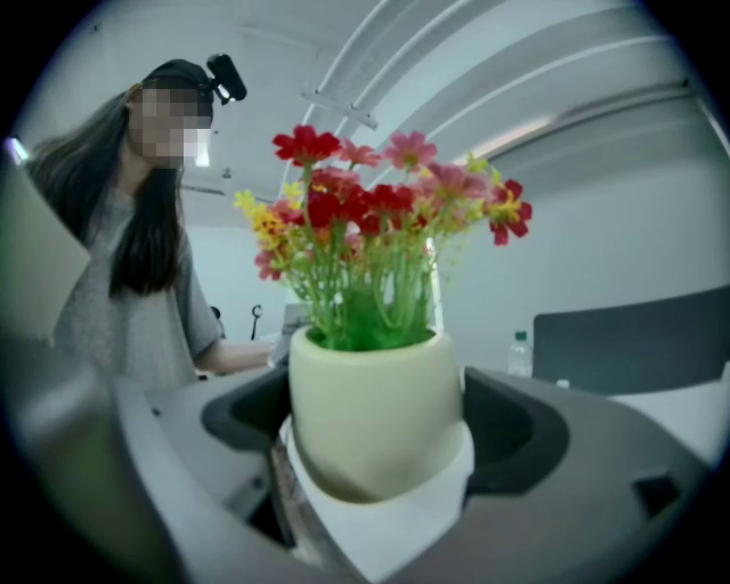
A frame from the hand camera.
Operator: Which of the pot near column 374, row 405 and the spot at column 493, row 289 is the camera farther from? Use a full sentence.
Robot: Of the two, the pot near column 374, row 405 and the spot at column 493, row 289, the farther is the spot at column 493, row 289.
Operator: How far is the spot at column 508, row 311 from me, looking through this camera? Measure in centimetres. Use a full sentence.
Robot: The estimated depth of the spot at column 508, row 311 from the camera is 69.4 centimetres.
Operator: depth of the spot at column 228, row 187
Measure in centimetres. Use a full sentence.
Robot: The range from the camera to the spot at column 228, row 187 is 263.3 centimetres.
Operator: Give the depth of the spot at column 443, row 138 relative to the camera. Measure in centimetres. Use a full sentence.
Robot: From where the picture was taken, the spot at column 443, row 138 is about 70.2 centimetres away.
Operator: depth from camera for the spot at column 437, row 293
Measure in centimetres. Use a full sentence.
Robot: The camera sees the spot at column 437, row 293 at a depth of 104.6 centimetres.
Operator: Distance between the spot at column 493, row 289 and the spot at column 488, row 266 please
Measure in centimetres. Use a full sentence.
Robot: Measured point to point, the spot at column 493, row 289 and the spot at column 488, row 266 are 11.9 centimetres apart.
